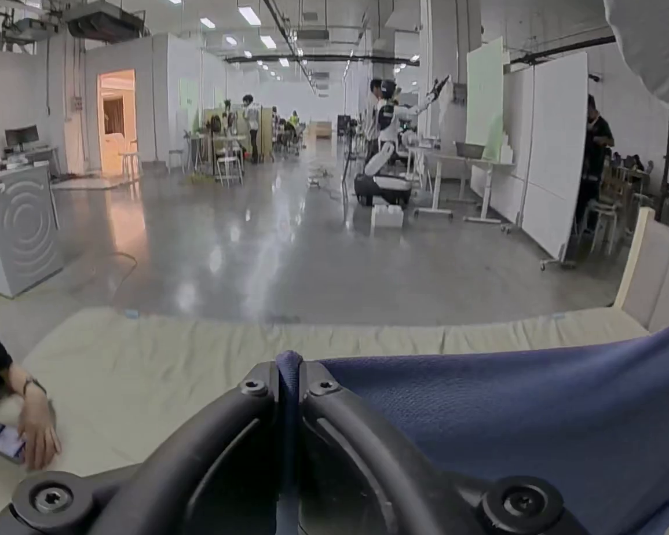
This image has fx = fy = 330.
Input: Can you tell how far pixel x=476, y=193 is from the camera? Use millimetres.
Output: Close to 4630 millimetres.
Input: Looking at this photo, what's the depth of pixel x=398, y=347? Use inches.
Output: Approximately 34.5 inches.
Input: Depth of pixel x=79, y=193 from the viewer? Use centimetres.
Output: I'd estimate 424.5 centimetres.
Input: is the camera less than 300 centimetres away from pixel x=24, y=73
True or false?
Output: false
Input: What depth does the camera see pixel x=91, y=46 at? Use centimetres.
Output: I'd estimate 469.5 centimetres.
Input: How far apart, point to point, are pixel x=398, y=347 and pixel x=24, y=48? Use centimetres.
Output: 838.2 centimetres or so.
